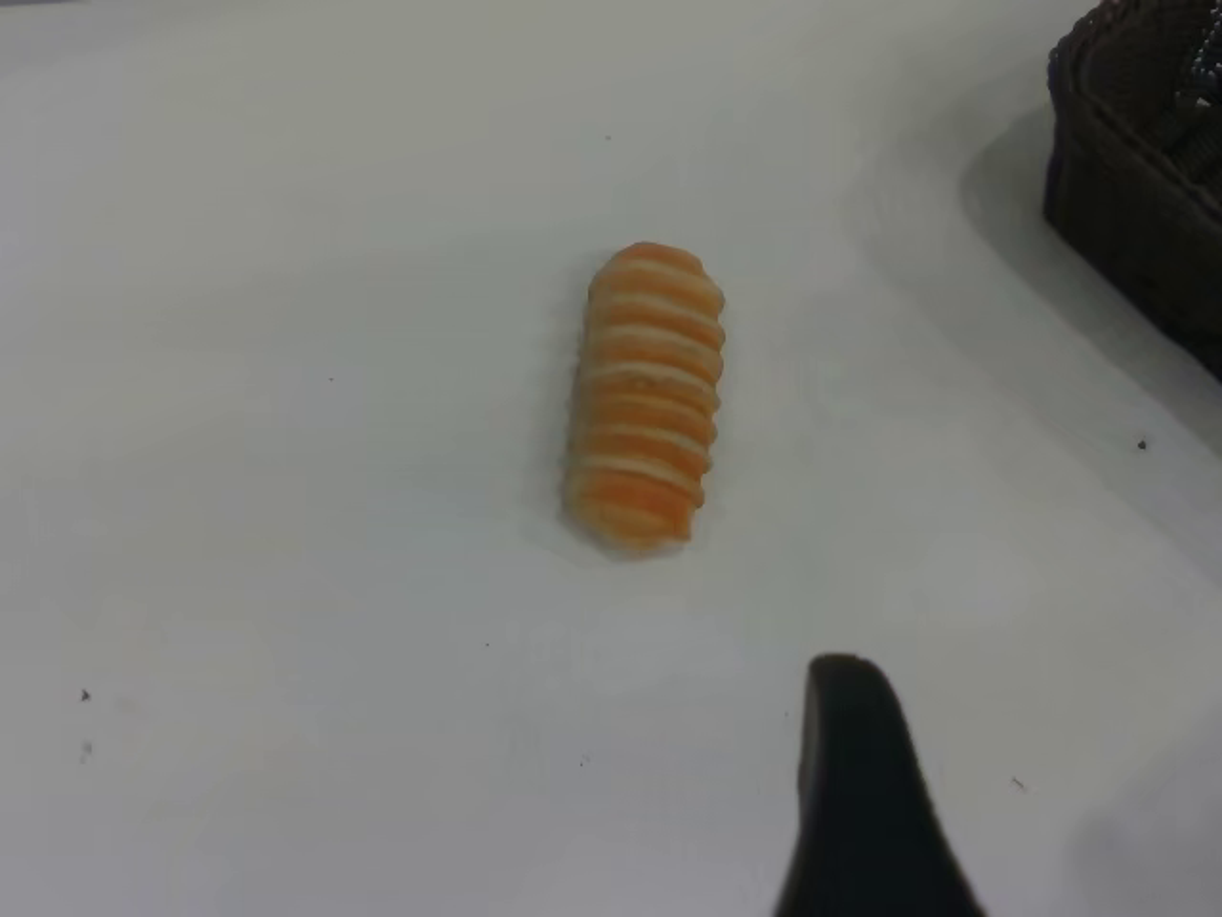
The physical width of the bread at (646, 402) comes out to 6.1cm.
